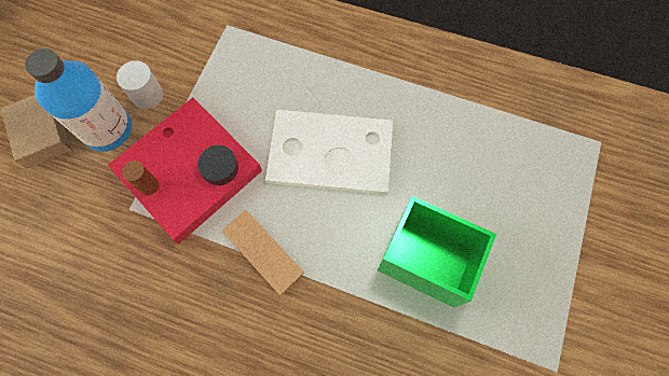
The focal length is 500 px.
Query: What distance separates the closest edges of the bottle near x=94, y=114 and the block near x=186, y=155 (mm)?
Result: 24mm
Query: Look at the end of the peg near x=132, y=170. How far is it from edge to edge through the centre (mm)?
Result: 22mm
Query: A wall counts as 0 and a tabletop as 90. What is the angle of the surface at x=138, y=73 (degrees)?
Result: 90°
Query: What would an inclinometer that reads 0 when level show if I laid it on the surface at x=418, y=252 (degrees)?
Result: 0°
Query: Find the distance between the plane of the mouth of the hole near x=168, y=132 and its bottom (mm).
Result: 7mm
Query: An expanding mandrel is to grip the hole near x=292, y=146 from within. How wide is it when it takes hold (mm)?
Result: 23mm
